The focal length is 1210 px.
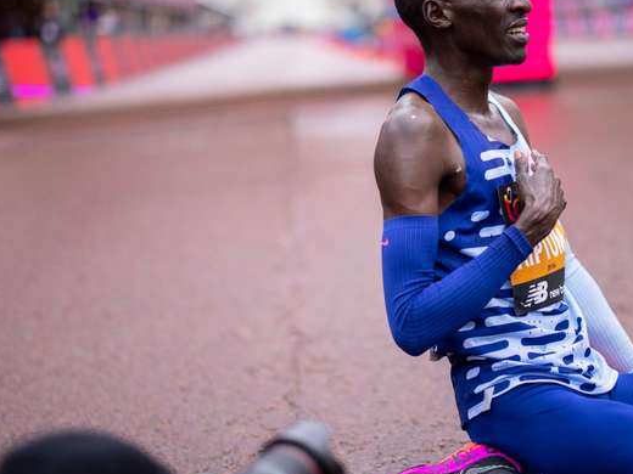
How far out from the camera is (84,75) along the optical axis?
27454 millimetres

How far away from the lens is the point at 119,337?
4.99 metres

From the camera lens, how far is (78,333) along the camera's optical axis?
16.8 feet

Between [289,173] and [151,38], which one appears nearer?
[289,173]

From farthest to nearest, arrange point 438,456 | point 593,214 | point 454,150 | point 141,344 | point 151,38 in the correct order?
point 151,38 > point 593,214 > point 141,344 > point 438,456 > point 454,150

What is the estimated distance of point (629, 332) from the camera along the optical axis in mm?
4369

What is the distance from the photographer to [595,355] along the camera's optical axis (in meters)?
2.70

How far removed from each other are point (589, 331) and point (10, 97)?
22013 mm

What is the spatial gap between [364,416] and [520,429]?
1.23 metres

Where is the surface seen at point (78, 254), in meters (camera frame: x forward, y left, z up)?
(6.95, 1.34, -0.10)

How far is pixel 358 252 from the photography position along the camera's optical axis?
6.38m

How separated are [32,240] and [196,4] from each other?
68880mm

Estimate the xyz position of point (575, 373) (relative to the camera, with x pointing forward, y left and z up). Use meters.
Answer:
(2.58, -0.56, -0.29)

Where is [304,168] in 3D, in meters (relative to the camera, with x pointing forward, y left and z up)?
(9.94, 0.09, 0.56)

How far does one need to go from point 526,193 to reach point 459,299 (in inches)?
10.1

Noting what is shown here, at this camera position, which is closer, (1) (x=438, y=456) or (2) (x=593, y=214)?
(1) (x=438, y=456)

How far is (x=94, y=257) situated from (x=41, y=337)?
5.76ft

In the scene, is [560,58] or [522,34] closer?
[522,34]

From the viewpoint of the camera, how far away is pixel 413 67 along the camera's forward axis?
19.6 m

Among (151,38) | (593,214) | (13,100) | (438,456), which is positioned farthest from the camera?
(151,38)

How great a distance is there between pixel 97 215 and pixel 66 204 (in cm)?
76

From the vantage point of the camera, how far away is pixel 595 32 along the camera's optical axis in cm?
4463

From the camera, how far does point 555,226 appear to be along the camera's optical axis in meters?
2.58
